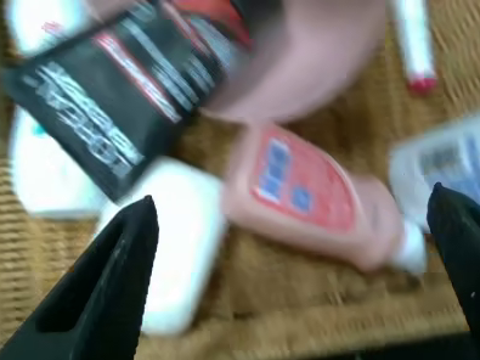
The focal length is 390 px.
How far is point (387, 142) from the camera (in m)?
0.239
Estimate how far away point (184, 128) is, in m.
0.192
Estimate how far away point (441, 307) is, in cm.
18.2
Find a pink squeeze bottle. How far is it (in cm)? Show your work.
Pixel: (321, 208)
Endpoints: (311, 251), (345, 170)
Size in pixels = sqrt((345 - 311)**2 + (251 - 170)**2) = 88 px
Real size ~ 4.4 cm
Depth = focal length * real size / size in pixels = 390 * 4.4 / 88 = 19.5 cm
